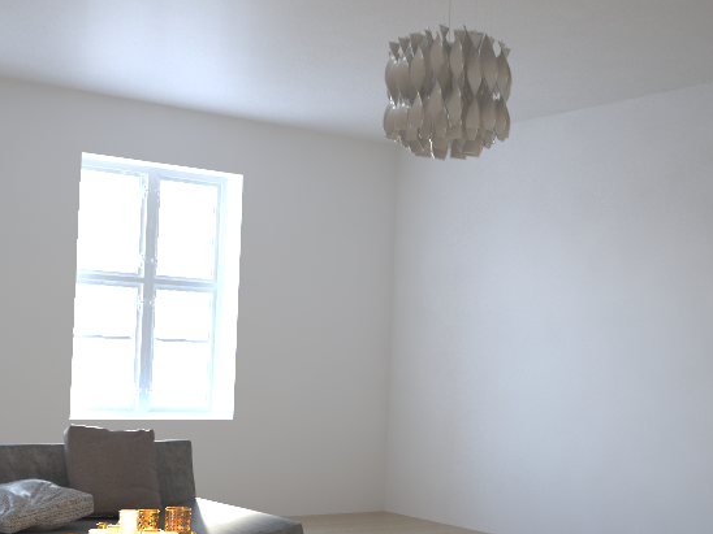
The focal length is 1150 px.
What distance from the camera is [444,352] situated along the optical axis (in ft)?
27.2

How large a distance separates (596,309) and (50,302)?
11.2ft

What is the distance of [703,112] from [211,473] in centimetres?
391

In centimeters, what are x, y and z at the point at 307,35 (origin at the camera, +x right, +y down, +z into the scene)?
(-25, -118, 595)

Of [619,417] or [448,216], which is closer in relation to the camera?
[619,417]

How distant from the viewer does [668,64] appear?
630 centimetres

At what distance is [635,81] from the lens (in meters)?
6.69

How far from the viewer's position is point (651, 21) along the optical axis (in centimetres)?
555

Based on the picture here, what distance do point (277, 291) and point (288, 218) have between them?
0.53 m

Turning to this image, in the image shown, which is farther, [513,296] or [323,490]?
[323,490]

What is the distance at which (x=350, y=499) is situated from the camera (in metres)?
8.51

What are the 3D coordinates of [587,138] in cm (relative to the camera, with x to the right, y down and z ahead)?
(145, -81, 738)

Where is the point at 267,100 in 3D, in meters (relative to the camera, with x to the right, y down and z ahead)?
(-0.58, -1.07, 7.48)

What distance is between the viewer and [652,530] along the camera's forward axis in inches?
264

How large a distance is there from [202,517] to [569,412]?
3269 millimetres

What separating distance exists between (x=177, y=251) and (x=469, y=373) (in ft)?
7.25

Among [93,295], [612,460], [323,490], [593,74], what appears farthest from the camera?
[323,490]

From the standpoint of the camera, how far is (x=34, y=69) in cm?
683

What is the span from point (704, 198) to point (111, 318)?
384 centimetres

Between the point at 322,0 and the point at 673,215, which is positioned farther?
the point at 673,215

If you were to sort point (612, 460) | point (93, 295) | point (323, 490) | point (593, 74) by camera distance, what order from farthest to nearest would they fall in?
point (323, 490)
point (93, 295)
point (612, 460)
point (593, 74)

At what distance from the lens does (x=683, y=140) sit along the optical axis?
6.78 meters

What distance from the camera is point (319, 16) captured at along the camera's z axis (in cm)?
561
